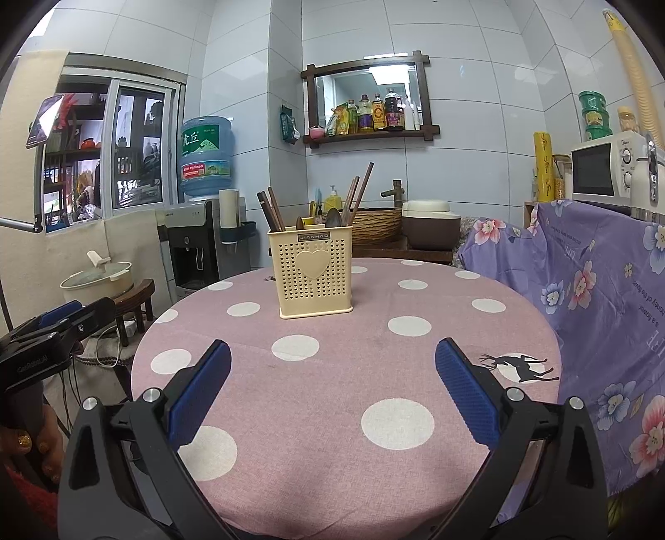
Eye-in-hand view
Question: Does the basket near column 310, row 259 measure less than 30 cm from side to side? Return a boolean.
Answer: true

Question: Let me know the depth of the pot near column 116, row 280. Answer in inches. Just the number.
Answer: 21.3

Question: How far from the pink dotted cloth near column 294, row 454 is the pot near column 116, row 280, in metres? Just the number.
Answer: 0.707

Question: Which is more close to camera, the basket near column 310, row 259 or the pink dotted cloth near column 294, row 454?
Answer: pink dotted cloth

